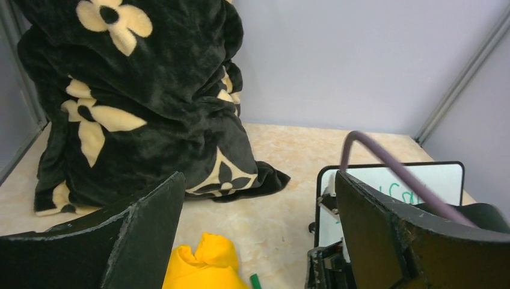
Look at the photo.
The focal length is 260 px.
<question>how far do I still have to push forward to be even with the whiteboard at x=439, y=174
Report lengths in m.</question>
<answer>0.167</answer>
